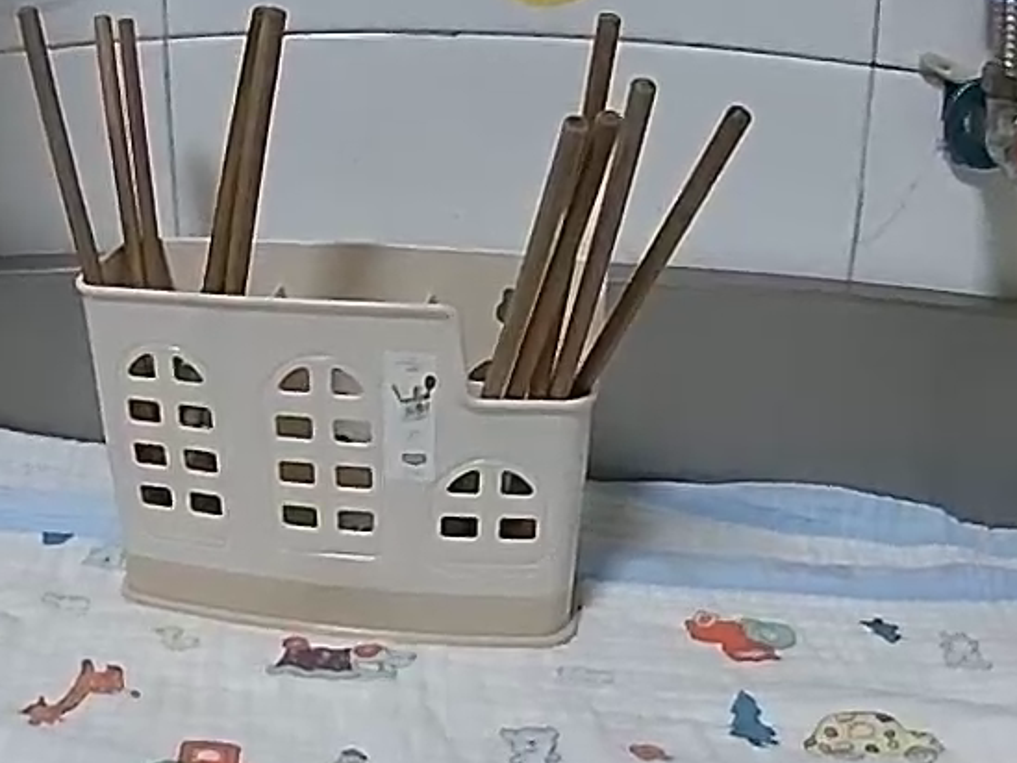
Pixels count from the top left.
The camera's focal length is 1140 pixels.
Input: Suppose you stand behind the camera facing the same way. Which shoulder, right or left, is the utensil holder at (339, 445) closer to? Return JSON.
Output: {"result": "left"}
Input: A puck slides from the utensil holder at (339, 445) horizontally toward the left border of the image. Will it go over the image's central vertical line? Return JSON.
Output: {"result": "no"}
